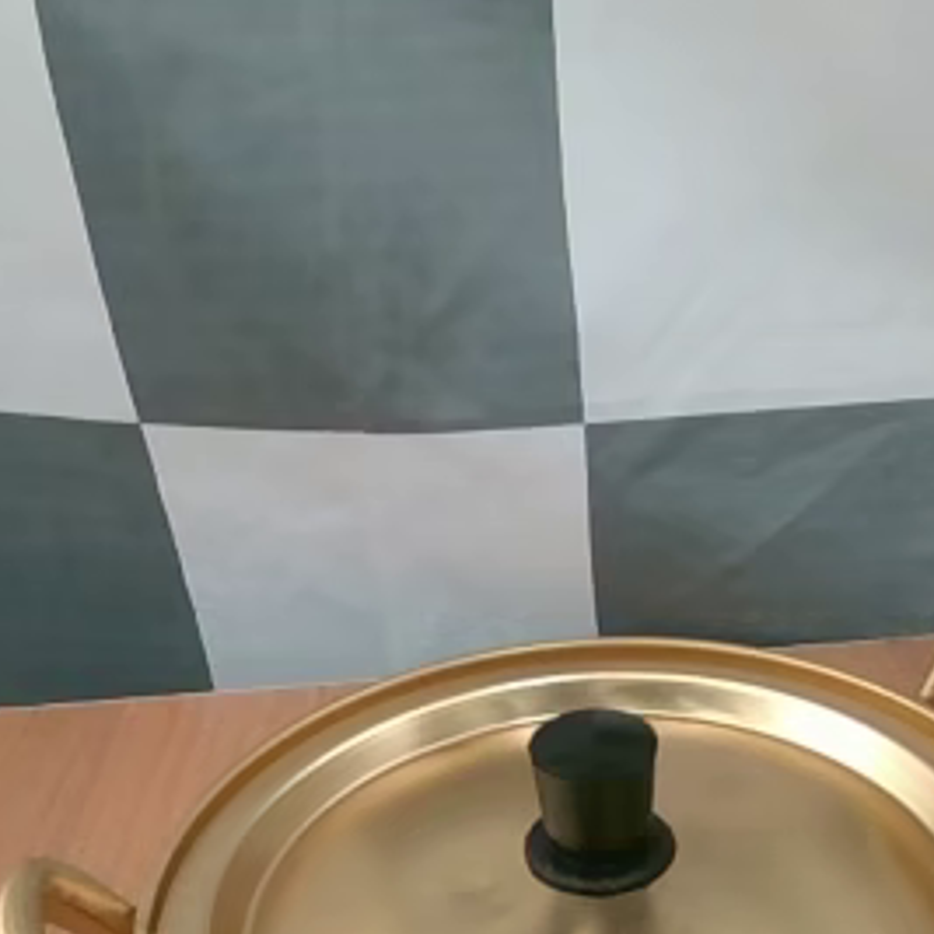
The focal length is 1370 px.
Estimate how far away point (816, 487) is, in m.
0.449
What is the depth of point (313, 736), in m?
0.304
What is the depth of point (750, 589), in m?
0.455
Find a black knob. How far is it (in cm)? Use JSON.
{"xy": [603, 841], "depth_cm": 23.9}
